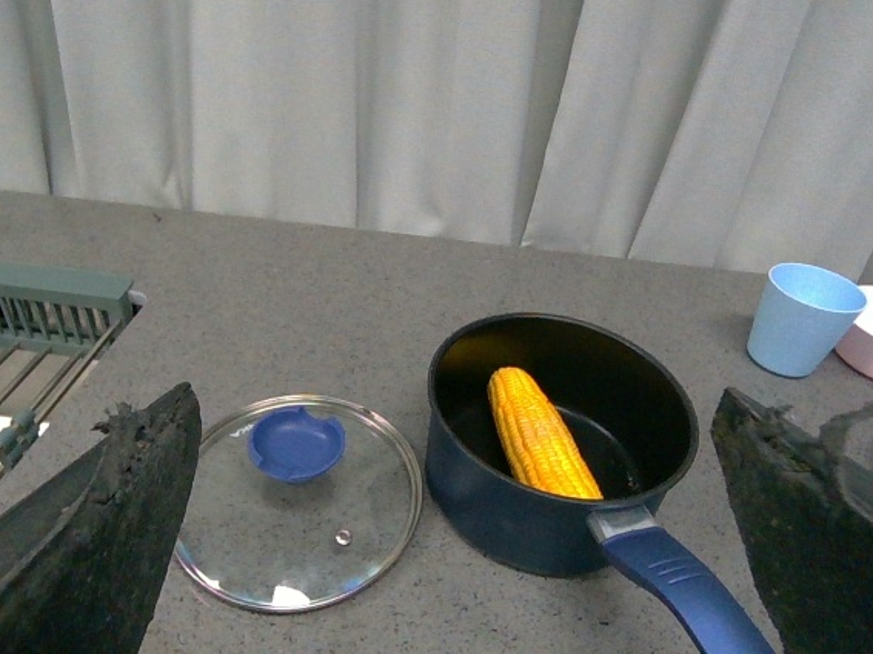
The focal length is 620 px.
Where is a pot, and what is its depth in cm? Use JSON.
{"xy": [627, 411], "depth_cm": 44.7}
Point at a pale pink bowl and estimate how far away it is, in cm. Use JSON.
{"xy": [862, 347], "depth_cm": 55.1}
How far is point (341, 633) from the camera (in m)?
0.341
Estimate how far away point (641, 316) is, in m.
0.625
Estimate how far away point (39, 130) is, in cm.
74.8
